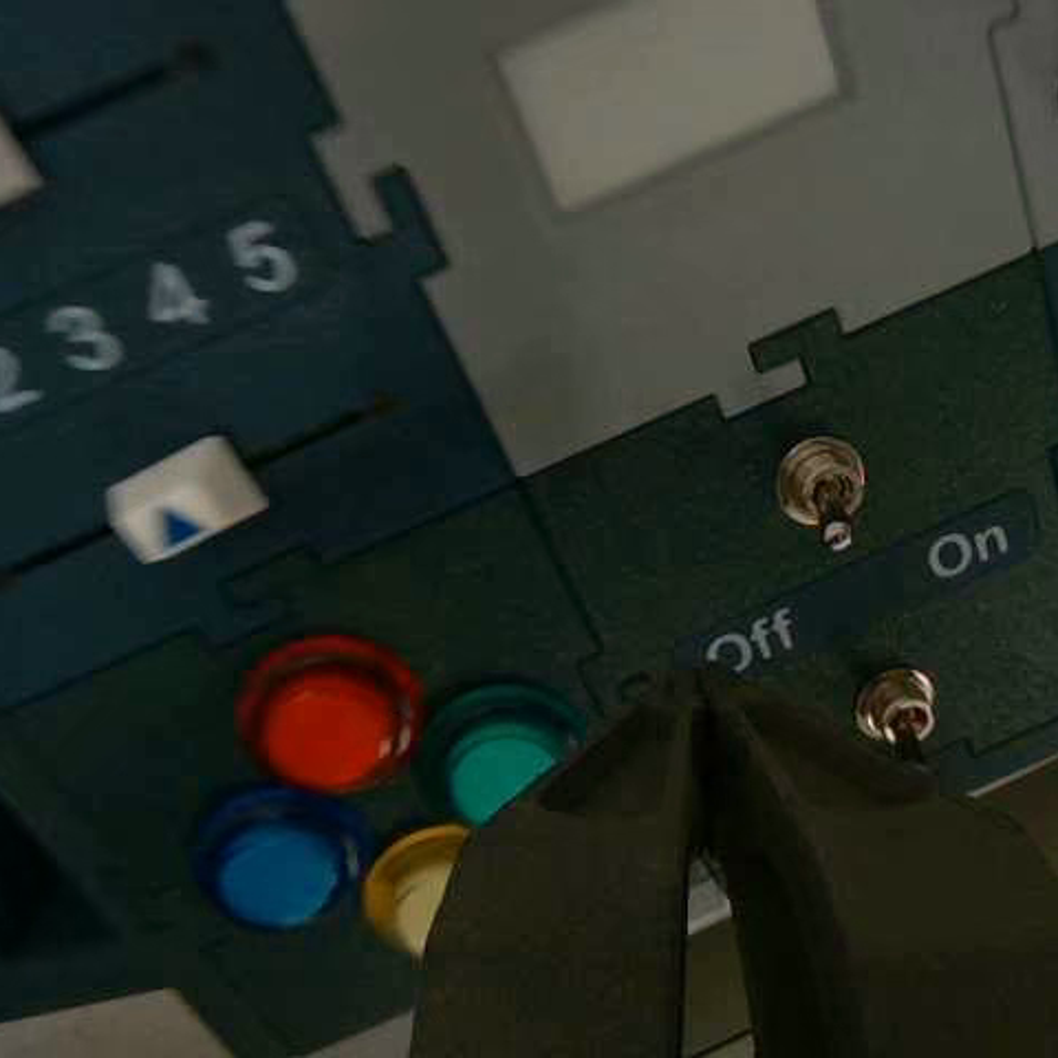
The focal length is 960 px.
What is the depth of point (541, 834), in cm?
8.4
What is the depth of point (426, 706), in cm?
17.9
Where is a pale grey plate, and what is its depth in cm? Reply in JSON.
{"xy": [668, 84], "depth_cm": 14.7}
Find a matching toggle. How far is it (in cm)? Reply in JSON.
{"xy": [898, 706], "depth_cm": 19.0}
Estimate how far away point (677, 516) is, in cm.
17.4
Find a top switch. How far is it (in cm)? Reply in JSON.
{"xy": [818, 488], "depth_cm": 17.0}
